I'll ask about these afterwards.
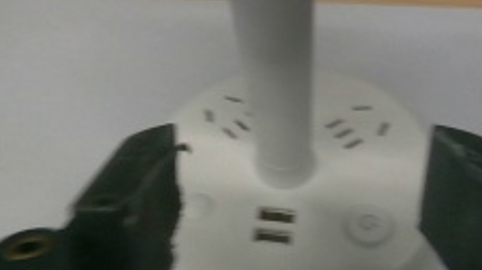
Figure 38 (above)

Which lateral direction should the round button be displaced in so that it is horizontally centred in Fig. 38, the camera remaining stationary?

Left.

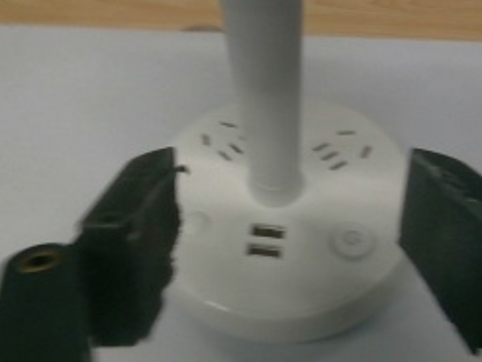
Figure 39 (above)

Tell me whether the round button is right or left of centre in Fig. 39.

Right.

